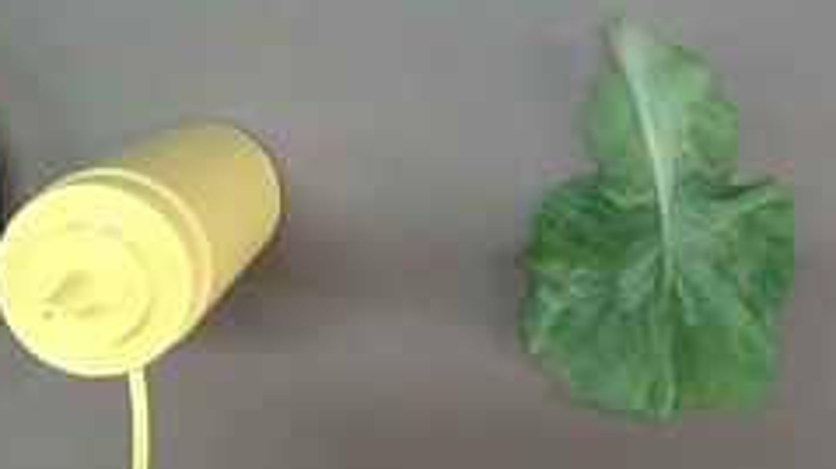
- If the green lettuce leaf were shoved sideways into the yellow squeeze bottle at pixel column 131, row 246, which side of the green lettuce leaf would take the hit, left or right, as the camera sees it?
- left
- To tow the green lettuce leaf closer to the centre of the photo, which side of it should the rope be tied to, left or right?
- left
- If the yellow squeeze bottle at pixel column 131, row 246 swapped spots with whatever lies at the centre of the frame, would the yellow squeeze bottle at pixel column 131, row 246 head left or right?
- right
